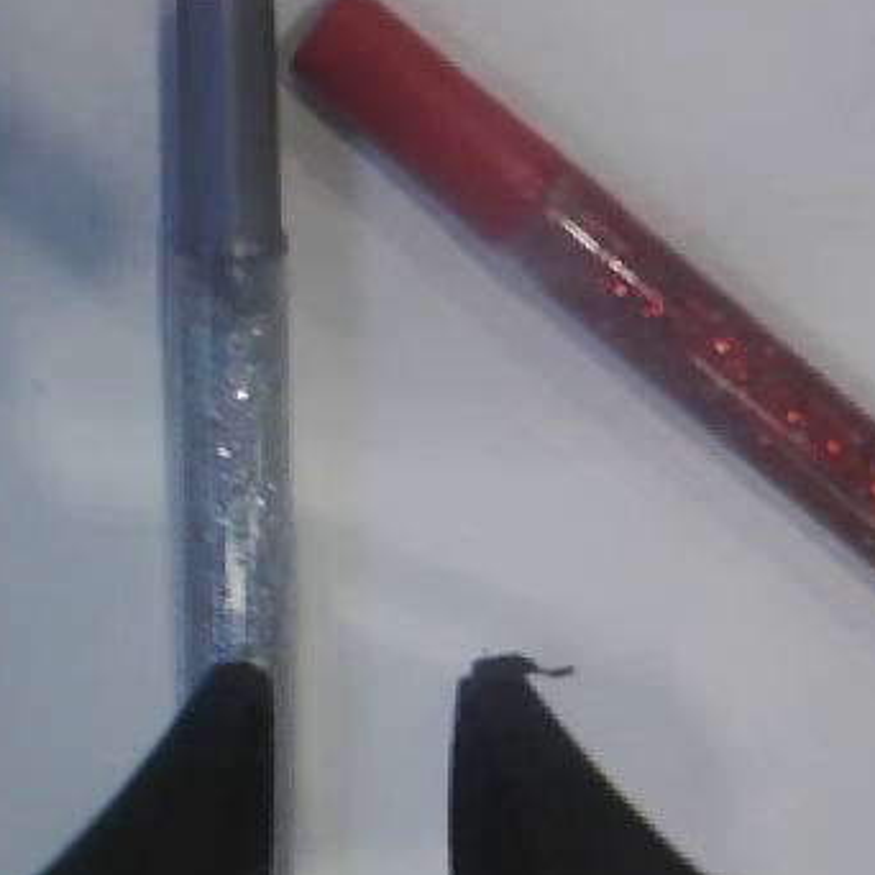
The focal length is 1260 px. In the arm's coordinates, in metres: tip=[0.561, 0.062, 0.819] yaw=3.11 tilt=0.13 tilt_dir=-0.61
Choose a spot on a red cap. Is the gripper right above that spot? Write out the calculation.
Red cap: pixel (425, 113)
Where the gripper would land: (398, 537)
Error right in the image ~ 0.002 m
Error up in the image ~ 0.057 m
Image right, in the arm's axes = (cos(yaw), sin(yaw)) = (cos(3.11), sin(3.11)) = (-1.000, 0.032)
Image up, in the arm's axes = (-sin(yaw), cos(yaw)) = (-0.032, -1.000)
Move = error right * image right + error up * image up = 0.002 * (-1.000, 0.032) + 0.057 * (-0.032, -1.000) = (-0.004, -0.057) m
Goal = tip + move = (0.561, 0.062) + (-0.004, -0.057) = (0.557, 0.005) m
Distance to move = sqrt((-0.004)**2 + (-0.057)**2) = 0.057 m
Lined up (within 0.02 m)? 0.057 >= 0.02, so no
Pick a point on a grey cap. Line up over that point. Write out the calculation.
Grey cap: pixel (228, 129)
Where the gripper would land: (398, 537)
Error right in the image ~ -0.021 m
Error up in the image ~ 0.055 m
Image right, in the arm's axes = (cos(yaw), sin(yaw)) = (cos(3.11), sin(3.11)) = (-1.000, 0.032)
Image up, in the arm's axes = (-sin(yaw), cos(yaw)) = (-0.032, -1.000)
Move = error right * image right + error up * image up = -0.021 * (-1.000, 0.032) + 0.055 * (-0.032, -1.000) = (0.019, -0.056) m
Goal = tip + move = (0.561, 0.062) + (0.019, -0.056) = (0.580, 0.006) m
Distance to move = sqrt(0.019**2 + (-0.056)**2) = 0.059 m
Lined up already (within 0.02 m)? 0.059 >= 0.02, so no
